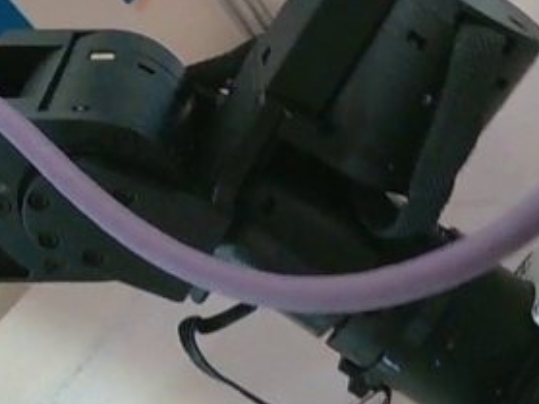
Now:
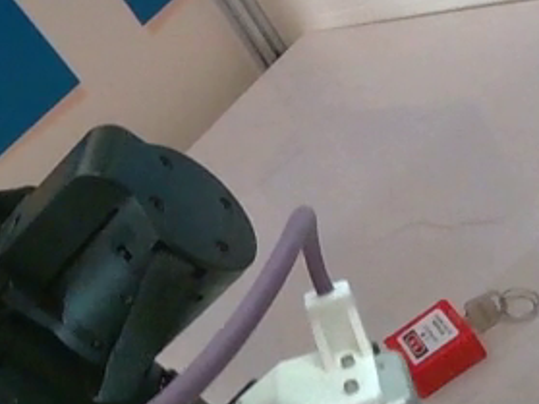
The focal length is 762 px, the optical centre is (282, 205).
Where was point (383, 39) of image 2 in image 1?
hidden
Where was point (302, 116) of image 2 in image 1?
hidden
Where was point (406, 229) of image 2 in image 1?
hidden
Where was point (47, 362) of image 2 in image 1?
moved
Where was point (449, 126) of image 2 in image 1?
hidden
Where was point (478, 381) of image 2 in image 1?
hidden
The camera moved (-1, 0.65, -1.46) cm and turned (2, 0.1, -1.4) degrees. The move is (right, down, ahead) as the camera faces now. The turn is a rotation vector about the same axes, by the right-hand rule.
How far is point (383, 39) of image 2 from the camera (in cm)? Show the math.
Match in image 1: hidden, so can't triangulate
Estimated depth ≈ 82.7 cm
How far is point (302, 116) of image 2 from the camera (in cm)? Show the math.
Match in image 1: hidden, so can't triangulate
Estimated depth ≈ 79.6 cm
